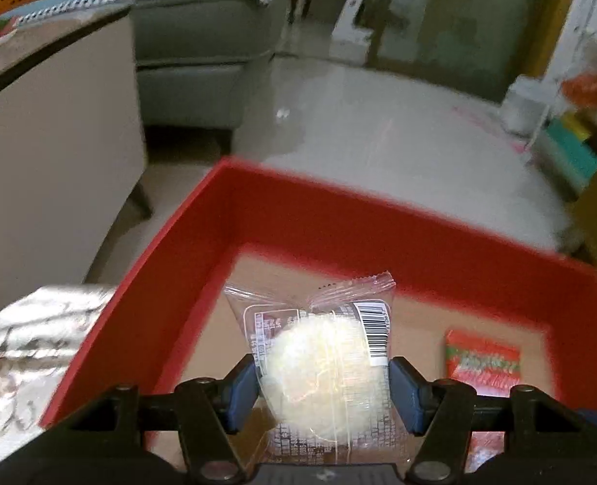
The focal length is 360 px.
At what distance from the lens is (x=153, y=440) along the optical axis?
151mm

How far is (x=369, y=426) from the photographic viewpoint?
0.12m

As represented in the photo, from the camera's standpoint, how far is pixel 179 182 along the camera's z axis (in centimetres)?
73.1

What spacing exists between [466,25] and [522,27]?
0.918 ft

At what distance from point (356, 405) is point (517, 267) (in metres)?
0.16

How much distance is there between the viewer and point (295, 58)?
4.763 ft

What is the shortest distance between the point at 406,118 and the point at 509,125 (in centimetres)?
50.1

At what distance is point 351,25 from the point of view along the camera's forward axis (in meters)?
1.73

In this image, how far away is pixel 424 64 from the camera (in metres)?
1.45

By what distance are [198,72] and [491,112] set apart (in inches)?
52.13

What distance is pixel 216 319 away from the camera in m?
0.21

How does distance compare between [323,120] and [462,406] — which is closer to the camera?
[462,406]

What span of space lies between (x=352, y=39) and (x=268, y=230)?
192.0cm

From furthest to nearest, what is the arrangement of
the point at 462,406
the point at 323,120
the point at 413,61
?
the point at 413,61 > the point at 323,120 > the point at 462,406

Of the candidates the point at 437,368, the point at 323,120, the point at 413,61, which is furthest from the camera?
the point at 413,61

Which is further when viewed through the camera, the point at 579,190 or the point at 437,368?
the point at 579,190

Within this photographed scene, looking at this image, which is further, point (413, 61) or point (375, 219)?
point (413, 61)

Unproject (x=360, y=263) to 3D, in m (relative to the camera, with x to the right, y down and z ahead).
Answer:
(0.041, 0.014, 0.237)

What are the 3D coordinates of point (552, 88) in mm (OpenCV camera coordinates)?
(969, -639, 1062)

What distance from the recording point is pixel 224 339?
0.20 m

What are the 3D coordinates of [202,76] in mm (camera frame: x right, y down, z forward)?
(-171, -294, 576)

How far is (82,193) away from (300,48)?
4.930ft

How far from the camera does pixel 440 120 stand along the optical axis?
116.8cm
